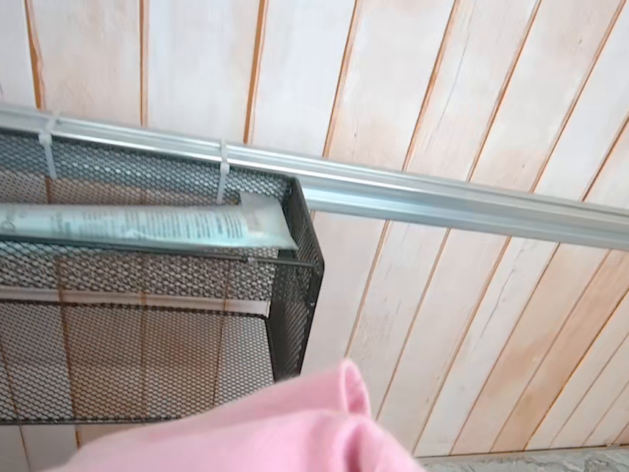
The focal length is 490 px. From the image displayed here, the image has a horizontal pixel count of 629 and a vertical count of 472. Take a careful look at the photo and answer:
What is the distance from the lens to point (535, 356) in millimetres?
612

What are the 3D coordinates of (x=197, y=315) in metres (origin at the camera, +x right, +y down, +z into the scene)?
(-0.111, 0.075, 0.481)

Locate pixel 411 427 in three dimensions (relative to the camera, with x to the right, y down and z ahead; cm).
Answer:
(13.1, 24.3, 63.0)

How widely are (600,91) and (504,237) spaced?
0.15m

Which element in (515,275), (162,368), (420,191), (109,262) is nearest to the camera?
(109,262)

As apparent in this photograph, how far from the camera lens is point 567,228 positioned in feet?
1.55

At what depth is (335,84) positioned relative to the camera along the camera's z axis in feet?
1.32

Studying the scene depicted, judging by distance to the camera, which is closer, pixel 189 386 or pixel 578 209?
pixel 578 209

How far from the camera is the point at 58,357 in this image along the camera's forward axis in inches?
18.59

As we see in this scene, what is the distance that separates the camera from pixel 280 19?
374mm

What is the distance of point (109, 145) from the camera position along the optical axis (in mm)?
354

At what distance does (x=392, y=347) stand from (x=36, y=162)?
37.5cm

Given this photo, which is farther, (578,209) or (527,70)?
(578,209)

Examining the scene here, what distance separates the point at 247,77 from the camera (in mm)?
389

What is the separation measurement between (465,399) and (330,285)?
27.7 centimetres

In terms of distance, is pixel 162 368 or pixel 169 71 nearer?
pixel 169 71

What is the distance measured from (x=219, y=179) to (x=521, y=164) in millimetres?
282

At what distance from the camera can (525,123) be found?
1.463 feet

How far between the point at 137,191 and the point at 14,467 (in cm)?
35.9

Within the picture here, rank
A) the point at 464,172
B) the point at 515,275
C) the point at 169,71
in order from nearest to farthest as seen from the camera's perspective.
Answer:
the point at 169,71 → the point at 464,172 → the point at 515,275

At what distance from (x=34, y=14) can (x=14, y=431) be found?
14.56 inches

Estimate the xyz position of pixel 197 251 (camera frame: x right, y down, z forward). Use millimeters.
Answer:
(-66, 11, 292)

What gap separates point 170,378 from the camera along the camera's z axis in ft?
1.68
